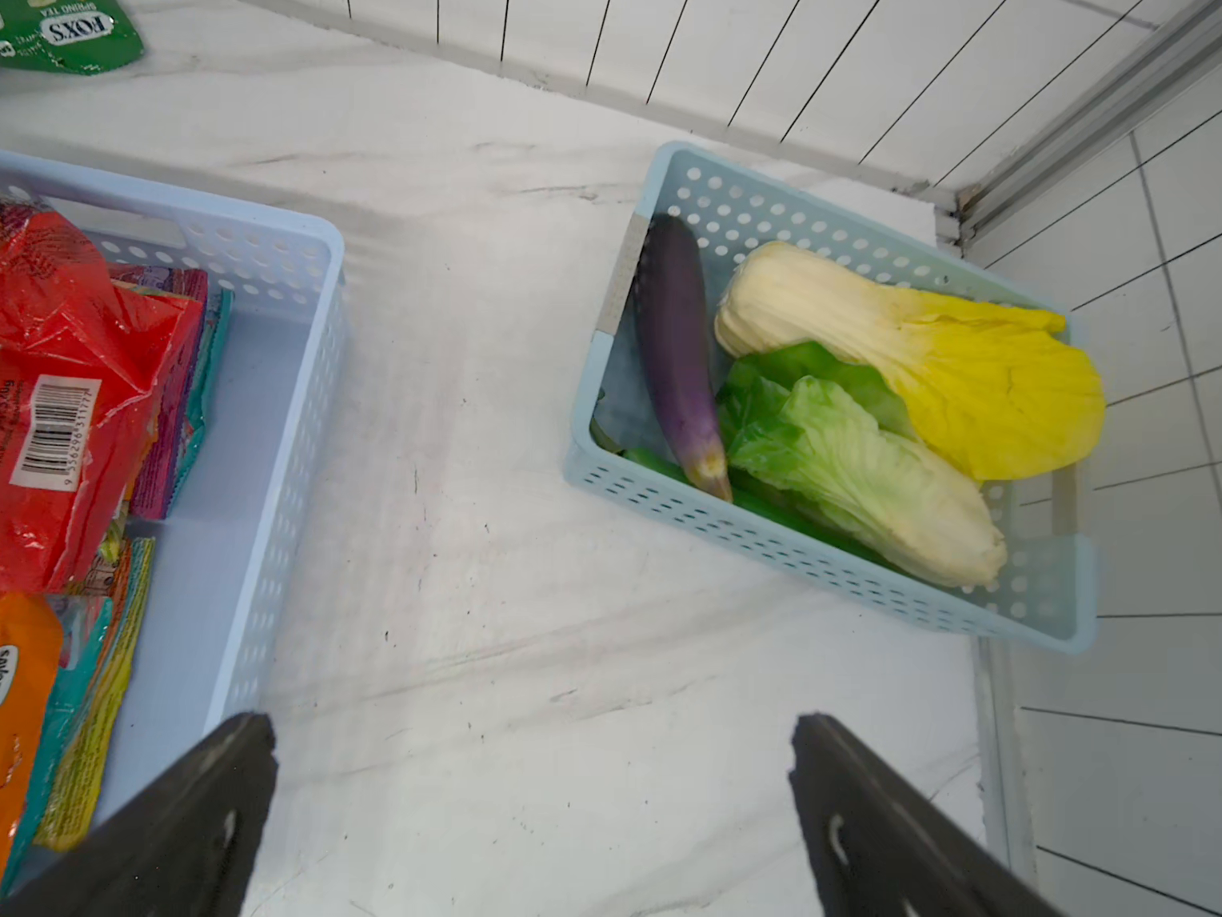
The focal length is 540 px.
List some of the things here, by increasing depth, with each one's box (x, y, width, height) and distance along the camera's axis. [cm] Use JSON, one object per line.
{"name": "green lettuce", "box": [718, 343, 288, 243], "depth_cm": 28.3}
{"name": "blue plastic basket", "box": [565, 143, 531, 509], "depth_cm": 30.1}
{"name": "yellow napa cabbage", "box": [715, 242, 390, 239], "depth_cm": 30.2}
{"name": "purple eggplant", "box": [630, 216, 103, 285], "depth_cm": 34.2}

